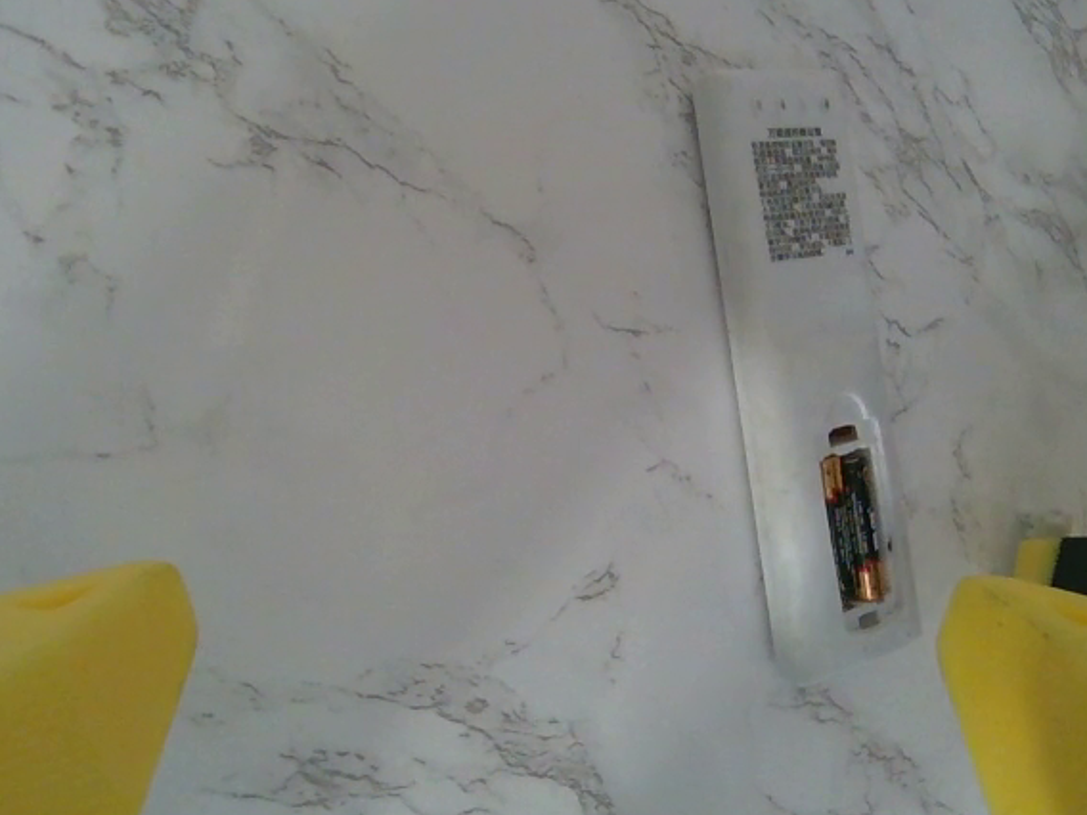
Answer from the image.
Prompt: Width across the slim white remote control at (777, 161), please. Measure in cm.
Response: 4.4

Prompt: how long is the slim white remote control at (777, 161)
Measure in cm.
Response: 17.2

